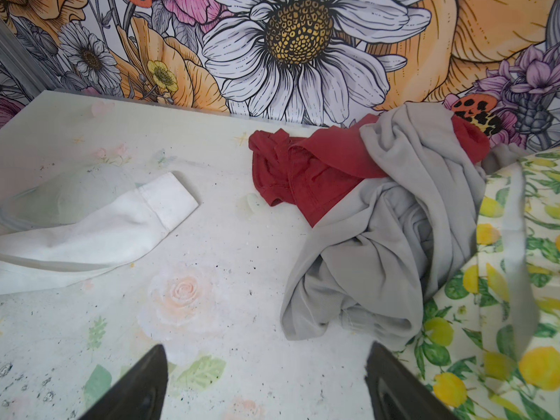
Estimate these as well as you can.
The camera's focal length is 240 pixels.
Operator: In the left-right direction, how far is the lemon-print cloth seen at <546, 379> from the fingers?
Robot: right by 162 mm
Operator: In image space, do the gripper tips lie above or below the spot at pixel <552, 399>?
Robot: above
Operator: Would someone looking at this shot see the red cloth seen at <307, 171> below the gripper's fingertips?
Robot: no
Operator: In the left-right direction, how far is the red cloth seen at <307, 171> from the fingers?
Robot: right by 63 mm
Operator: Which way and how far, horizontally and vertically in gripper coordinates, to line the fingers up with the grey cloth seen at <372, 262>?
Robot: right by 102 mm, then down by 45 mm
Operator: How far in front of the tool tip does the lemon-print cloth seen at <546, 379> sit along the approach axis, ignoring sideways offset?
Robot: 19 mm
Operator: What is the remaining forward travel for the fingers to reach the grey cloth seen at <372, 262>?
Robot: 119 mm
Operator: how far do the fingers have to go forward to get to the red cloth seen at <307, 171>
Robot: 279 mm
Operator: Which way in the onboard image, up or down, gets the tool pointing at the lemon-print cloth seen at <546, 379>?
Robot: down
